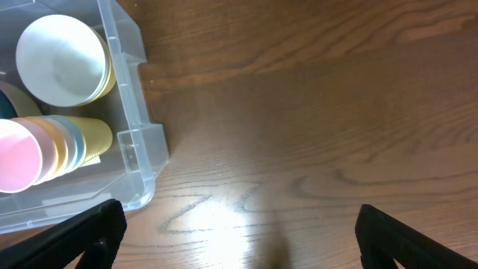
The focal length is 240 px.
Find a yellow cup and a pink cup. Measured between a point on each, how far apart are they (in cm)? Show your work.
Yellow cup: at (95, 130), depth ~ 34.5 cm
Pink cup: at (20, 152), depth ~ 24.1 cm
Difference across the image ~ 2.7 cm
Depth difference = 34.5 - 24.1 = 10.4 cm
Distance = sqrt(difference across the image**2 + depth difference**2) = sqrt(2.7**2 + 10.4**2) = 10.7 cm
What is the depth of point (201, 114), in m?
0.397
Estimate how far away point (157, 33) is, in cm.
38.3
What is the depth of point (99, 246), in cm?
8.4
